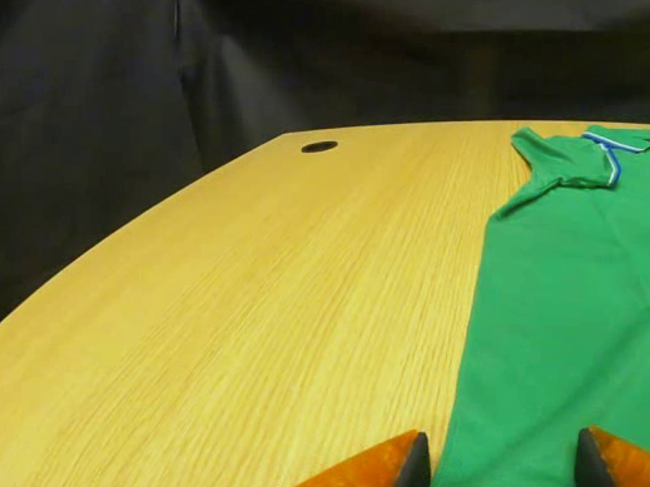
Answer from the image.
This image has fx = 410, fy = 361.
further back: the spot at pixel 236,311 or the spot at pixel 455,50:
The spot at pixel 455,50
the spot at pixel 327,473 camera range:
10cm
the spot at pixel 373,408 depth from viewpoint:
16cm
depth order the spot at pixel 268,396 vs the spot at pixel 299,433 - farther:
The spot at pixel 268,396
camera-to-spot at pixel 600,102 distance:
50cm
